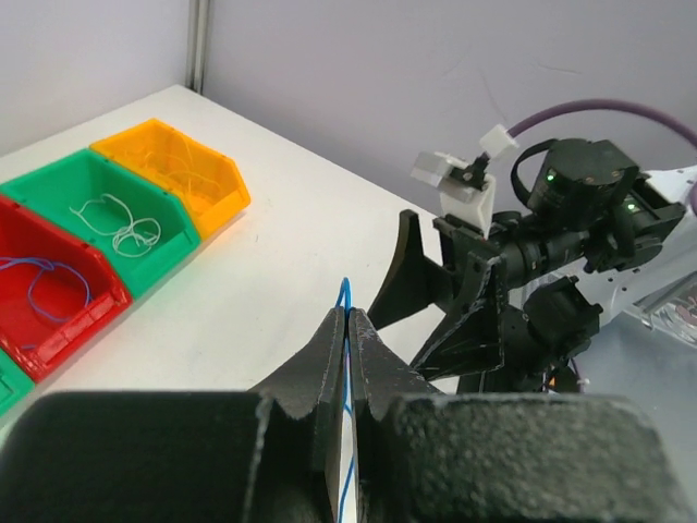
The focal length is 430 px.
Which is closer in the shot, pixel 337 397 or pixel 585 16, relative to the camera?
pixel 337 397

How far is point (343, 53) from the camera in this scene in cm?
76.3

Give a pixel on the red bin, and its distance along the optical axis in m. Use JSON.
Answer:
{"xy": [76, 321], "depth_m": 0.411}

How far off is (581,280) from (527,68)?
36.8 centimetres

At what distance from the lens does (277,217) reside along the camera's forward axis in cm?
68.3

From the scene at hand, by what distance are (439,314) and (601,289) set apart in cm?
22.2

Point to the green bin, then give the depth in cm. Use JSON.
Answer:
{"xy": [163, 256], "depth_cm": 50.6}

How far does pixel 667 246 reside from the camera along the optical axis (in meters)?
0.474

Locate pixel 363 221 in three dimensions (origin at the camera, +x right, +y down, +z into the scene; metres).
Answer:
(0.022, -0.081, 0.745)

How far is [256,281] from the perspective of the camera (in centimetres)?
57.9

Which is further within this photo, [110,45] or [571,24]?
[110,45]

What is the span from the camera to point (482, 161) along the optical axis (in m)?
0.306

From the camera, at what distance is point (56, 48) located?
0.587 metres

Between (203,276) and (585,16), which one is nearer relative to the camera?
(203,276)

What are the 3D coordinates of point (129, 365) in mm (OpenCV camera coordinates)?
(-233, 102, 446)

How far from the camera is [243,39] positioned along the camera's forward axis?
81.0 cm

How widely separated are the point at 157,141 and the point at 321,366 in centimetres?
63.6

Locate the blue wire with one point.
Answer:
[345,291]

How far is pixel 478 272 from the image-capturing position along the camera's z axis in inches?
12.02

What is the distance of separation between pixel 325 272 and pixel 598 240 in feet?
1.213
